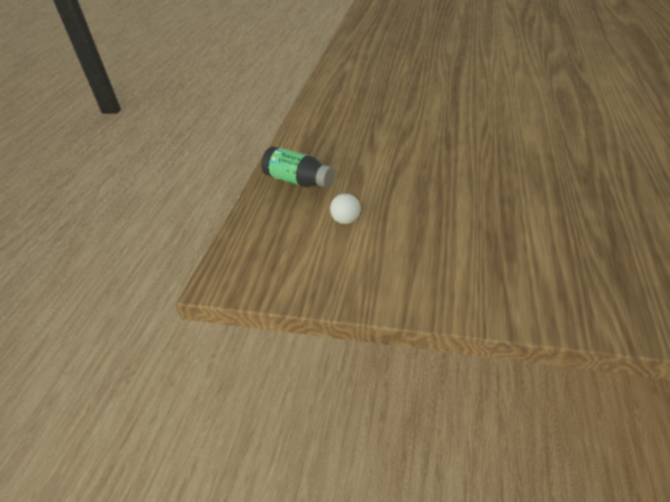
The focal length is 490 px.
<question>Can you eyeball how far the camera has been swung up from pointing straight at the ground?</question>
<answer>Around 48°</answer>
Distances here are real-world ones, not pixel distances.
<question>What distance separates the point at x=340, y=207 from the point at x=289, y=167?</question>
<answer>Around 12 centimetres</answer>
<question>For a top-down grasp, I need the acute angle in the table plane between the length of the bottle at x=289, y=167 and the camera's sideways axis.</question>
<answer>Around 32°</answer>
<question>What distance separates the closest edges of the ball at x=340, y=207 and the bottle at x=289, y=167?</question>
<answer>Around 5 centimetres</answer>
